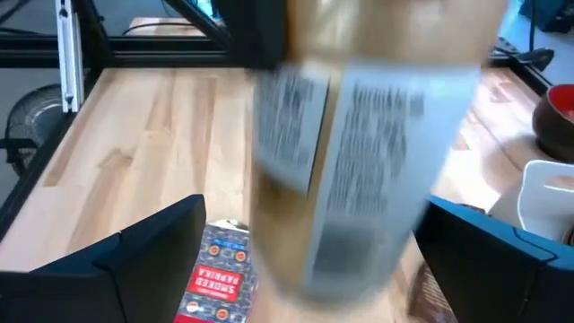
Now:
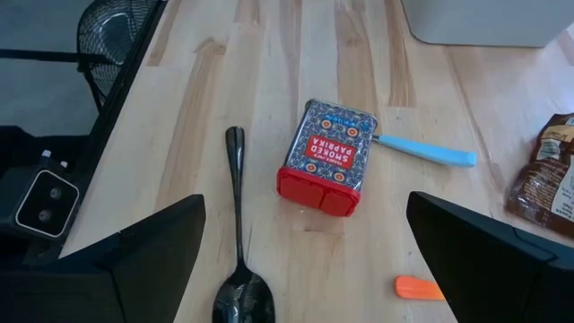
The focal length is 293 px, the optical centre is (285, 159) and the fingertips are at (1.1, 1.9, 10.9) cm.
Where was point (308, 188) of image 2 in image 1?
out of view
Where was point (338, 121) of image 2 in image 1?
[227, 245]
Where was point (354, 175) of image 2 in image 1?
[239, 310]
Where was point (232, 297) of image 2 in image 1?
out of view
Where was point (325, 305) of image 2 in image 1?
out of view
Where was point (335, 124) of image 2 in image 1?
[224, 249]
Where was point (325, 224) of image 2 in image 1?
out of view
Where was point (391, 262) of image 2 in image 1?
out of view
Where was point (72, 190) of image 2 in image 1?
out of view
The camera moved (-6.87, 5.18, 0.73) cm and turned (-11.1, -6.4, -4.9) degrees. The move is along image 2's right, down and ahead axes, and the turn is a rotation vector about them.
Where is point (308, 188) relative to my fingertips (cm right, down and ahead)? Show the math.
Match in image 1: out of view, so can't triangulate
Depth by eye ~ 22.4 cm
Right of the camera = (x - centre x) * depth / focal length = (308 - 285) * 22.4 / 293 = 1.8 cm
Down from the camera = (y - centre y) * depth / focal length = (188 - 159) * 22.4 / 293 = 2.2 cm
Offset = (right, down, depth) - fingertips = (1.8, 2.2, 22.4) - (1.1, 1.9, 10.9) = (0.7, 0.3, 11.5) cm
Between the fingers? no
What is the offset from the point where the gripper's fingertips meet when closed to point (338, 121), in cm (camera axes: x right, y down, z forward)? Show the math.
Match in image 1: (227, 245)
Lens distortion: small
With the camera's turn undone = (227, 245) rotated by (11.1, 6.4, 4.9) degrees = (258, 182)
Shift in x = 258 - 338 = -80 px
Pixels from centre = 258 - 285 = -27 px
Depth = (focal length * move right - pixels from centre * move ahead) / shift = (293 * (-6.87) - (-27) * 0.73) / (-80) = (-2012.91 - (-19.71)) / (-80) = -1993.2 / (-80) = 24.9 cm
Right of the camera = (x - centre x) * depth / focal length = (338 - 285) * 24.9 / 293 = 4.5 cm
Down from the camera = (y - centre y) * depth / focal length = (121 - 159) * 24.9 / 293 = -3.2 cm
Offset = (right, down, depth) - fingertips = (4.5, -3.2, 24.9) - (1.1, 1.9, 10.9) = (3.4, -5.1, 14.0) cm
Between the fingers? no
